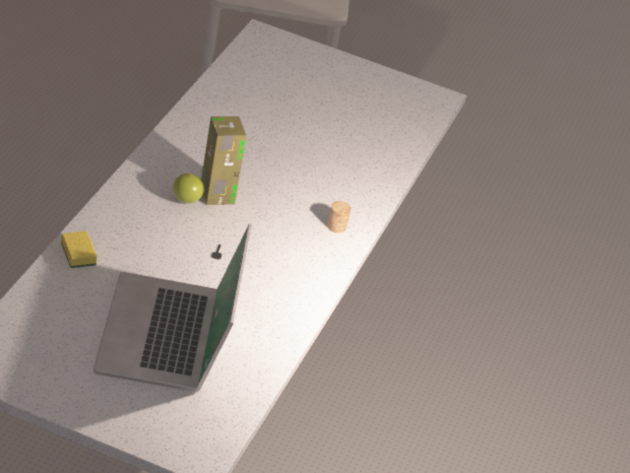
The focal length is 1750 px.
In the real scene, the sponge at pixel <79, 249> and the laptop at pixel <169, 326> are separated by 0.3 metres, point to point.
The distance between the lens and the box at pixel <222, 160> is 4.1 metres.
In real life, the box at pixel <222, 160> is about 0.2 metres long.
